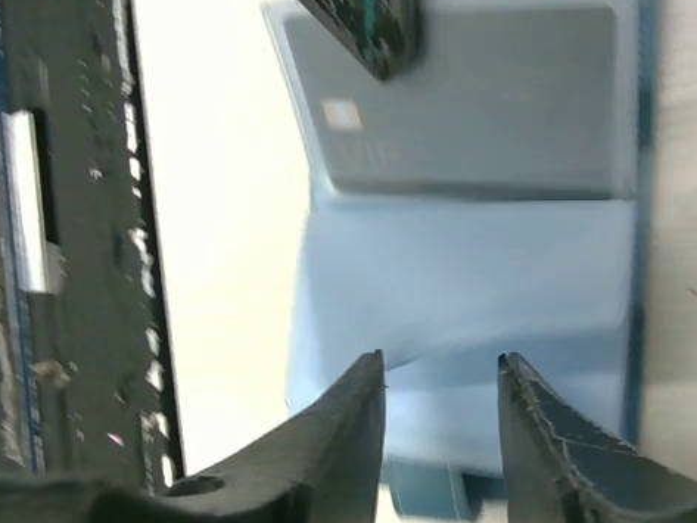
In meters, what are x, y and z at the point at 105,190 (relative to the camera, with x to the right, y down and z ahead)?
(-0.087, -0.025, 0.249)

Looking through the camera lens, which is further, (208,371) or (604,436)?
(208,371)

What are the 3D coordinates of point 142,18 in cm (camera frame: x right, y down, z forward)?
(-7.2, -8.7, 24.7)

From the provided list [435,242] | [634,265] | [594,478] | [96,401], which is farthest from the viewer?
[96,401]

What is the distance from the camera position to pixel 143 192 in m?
0.242

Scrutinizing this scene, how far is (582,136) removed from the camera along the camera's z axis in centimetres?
16.4

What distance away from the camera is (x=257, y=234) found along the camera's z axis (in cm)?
22.0

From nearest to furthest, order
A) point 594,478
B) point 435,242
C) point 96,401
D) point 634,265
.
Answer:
point 594,478
point 634,265
point 435,242
point 96,401

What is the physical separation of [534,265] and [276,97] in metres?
0.106

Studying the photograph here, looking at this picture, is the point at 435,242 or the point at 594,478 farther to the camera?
the point at 435,242

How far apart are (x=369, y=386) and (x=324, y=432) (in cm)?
2.6

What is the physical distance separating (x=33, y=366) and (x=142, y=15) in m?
0.136

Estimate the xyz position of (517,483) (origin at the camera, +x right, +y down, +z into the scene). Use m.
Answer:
(0.030, 0.040, 0.108)

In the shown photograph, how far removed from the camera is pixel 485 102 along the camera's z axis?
16.9 cm

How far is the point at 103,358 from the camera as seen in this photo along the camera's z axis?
9.64 inches

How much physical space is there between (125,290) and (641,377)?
17.8 centimetres

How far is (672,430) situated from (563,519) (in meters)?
0.115

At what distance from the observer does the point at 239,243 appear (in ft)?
0.733

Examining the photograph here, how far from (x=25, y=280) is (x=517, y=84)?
0.653 feet

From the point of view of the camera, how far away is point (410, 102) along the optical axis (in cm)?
17.8

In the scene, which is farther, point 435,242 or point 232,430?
point 232,430

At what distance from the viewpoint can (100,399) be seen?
0.801 feet

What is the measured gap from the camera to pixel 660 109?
166 mm
